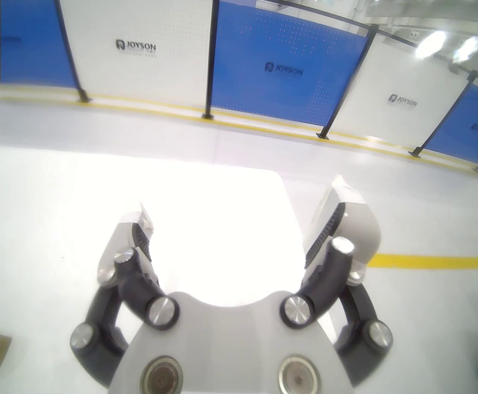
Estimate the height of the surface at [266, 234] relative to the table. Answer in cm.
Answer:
0.0 cm
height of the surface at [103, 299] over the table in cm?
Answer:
18.6 cm
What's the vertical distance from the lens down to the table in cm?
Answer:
28.0 cm
